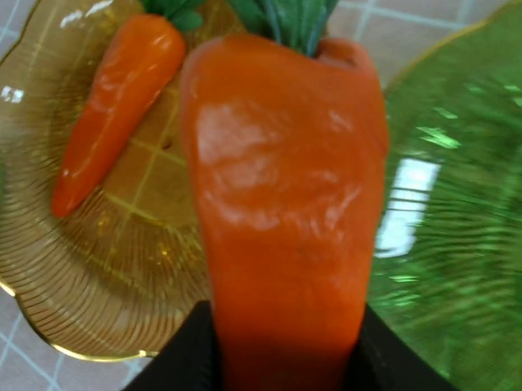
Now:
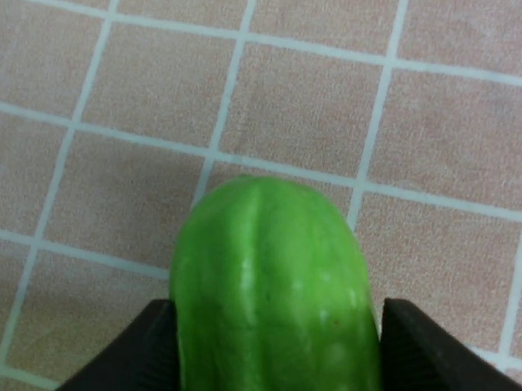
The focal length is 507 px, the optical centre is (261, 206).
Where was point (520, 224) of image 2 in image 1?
out of view
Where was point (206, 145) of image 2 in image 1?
out of view
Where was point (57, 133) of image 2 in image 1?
out of view
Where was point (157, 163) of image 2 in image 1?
out of view
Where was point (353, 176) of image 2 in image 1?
out of view
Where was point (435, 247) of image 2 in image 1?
out of view
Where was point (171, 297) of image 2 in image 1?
on the gripper
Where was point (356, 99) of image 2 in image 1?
out of view
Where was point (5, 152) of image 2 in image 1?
out of view
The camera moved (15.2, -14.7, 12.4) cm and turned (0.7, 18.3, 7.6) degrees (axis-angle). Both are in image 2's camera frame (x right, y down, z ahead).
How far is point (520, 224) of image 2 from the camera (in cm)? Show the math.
Same point in image 1: out of view, so can't triangulate
Estimated depth ≈ 14.5 cm
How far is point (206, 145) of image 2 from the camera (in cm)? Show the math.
Same point in image 1: out of view, so can't triangulate
Estimated depth ≈ 15.7 cm
